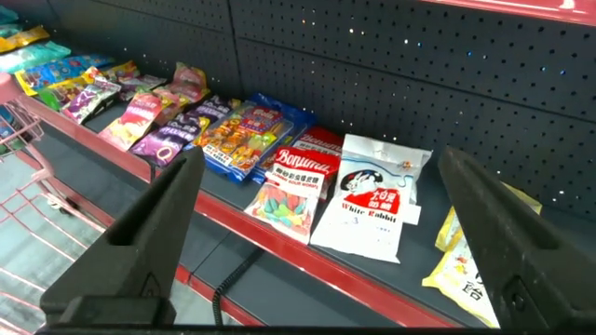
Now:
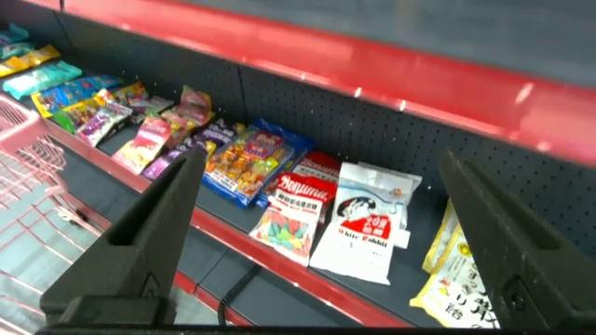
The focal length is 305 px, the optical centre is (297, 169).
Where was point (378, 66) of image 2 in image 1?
out of view
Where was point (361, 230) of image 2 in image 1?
[367, 204]
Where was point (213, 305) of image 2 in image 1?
[208, 295]
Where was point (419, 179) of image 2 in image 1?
[429, 153]
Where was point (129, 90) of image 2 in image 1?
[120, 69]
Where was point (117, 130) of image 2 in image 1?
[105, 108]
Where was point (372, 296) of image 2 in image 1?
[381, 275]
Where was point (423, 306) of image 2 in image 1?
[437, 286]
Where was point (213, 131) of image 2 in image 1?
[207, 107]
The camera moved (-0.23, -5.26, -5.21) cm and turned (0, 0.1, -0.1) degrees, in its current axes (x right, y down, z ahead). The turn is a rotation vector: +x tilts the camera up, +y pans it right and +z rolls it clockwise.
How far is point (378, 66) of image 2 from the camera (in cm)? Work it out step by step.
Same point in image 1: out of view, so can't triangulate
Depth ≈ 22.3 cm
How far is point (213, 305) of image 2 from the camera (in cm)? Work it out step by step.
Same point in image 1: (208, 295)
Lens distortion: small
Without the rotation = (208, 295) rotated by (0, -0.1, 0.1) degrees = (207, 295)
Disparity in y = 295 - 305 = -10 px
Pixels from centre = 295 - 169 = 126 px
Depth = (focal length · move down - pixels from centre · move ahead) / disparity = (305 · (-5.26) - 126 · (-5.21)) / (-10) = (-1604.3 - (-656.46)) / (-10) = -947.84 / (-10) = 94.8 cm
